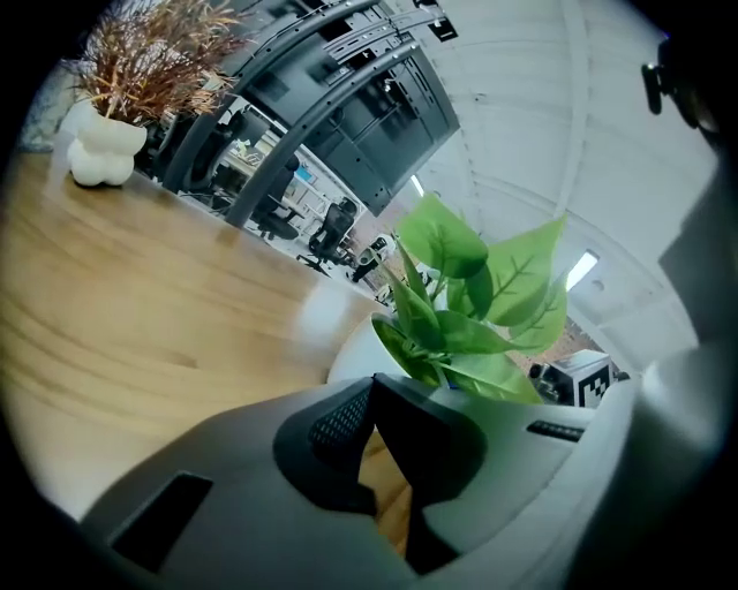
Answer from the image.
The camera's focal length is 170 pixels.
Would you say the point at (x=284, y=190) or the point at (x=317, y=243) is farther from the camera?
the point at (x=317, y=243)
Would you say the point at (x=376, y=190) or the point at (x=452, y=187) is farther from the camera?
the point at (x=452, y=187)
Would you say the point at (x=512, y=225) or the point at (x=334, y=356) is farther from the camera?
the point at (x=512, y=225)
How far does the camera sit from the point at (x=321, y=210) (m)?
2.69 metres
